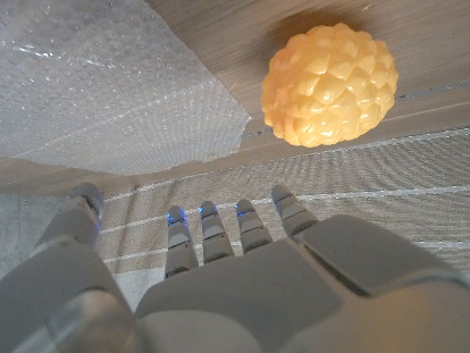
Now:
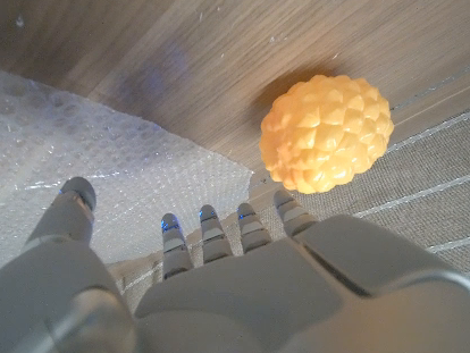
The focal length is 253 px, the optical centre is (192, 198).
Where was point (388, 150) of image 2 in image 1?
[385, 142]
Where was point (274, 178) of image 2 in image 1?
[266, 122]
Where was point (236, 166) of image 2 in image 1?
[236, 105]
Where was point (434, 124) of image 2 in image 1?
[436, 129]
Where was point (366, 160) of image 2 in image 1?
[355, 127]
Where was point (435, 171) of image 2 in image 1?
[418, 176]
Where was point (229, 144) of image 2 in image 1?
[234, 76]
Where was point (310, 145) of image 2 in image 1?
[309, 93]
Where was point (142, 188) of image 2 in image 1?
[136, 96]
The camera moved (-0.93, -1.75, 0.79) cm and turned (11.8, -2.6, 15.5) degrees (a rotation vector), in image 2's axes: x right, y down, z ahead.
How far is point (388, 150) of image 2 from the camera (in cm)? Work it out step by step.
Match in image 1: (385, 142)
Lens distortion: small
Corrected for the turn = (385, 142) rotated by (-11.8, 2.6, -15.5) degrees = (379, 143)
Parallax in x = 379 − 388 = -9 px, too small to triangulate
Depth by eye ≈ 58.9 cm
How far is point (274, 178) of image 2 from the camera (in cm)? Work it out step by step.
Match in image 1: (266, 122)
Lens distortion: small, but non-square pixels can throw off triangulation
Depth by eye ≈ 22.6 cm
